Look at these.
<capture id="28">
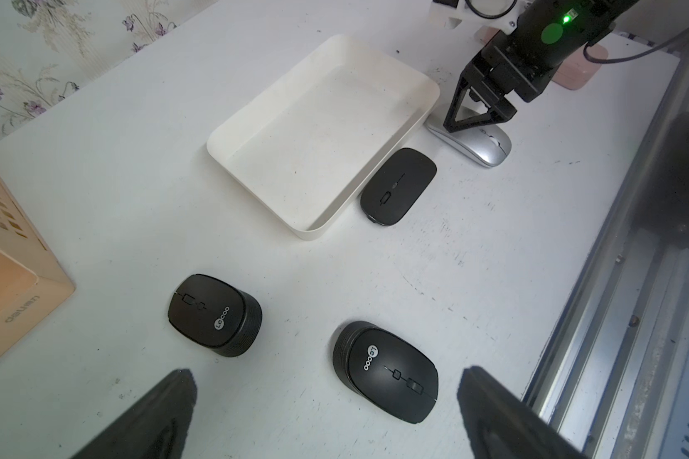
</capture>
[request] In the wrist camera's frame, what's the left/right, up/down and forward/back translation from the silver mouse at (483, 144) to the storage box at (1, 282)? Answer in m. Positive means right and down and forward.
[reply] (-0.558, 0.157, -0.061)
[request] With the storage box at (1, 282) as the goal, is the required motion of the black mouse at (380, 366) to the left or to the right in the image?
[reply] left
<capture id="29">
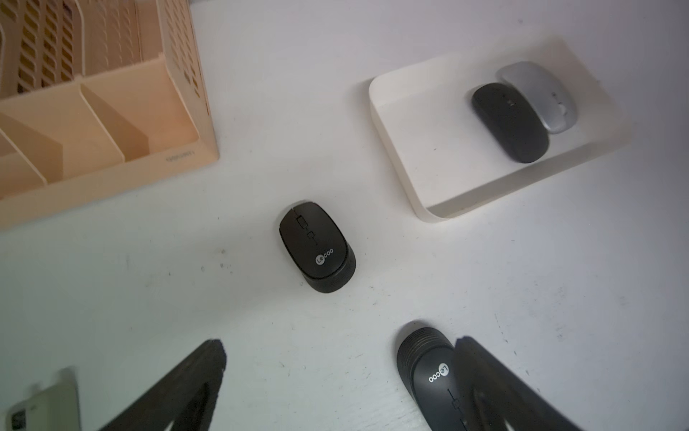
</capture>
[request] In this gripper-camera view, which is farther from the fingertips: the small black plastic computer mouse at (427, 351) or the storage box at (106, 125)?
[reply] storage box
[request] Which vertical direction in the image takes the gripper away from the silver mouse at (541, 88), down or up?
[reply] down
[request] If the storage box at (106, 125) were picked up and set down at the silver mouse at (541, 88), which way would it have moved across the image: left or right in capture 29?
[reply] right
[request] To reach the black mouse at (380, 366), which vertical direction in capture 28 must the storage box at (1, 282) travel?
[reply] down
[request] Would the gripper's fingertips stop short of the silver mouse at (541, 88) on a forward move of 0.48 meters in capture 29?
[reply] No.
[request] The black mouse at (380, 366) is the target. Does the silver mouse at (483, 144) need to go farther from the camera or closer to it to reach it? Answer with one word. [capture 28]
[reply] closer
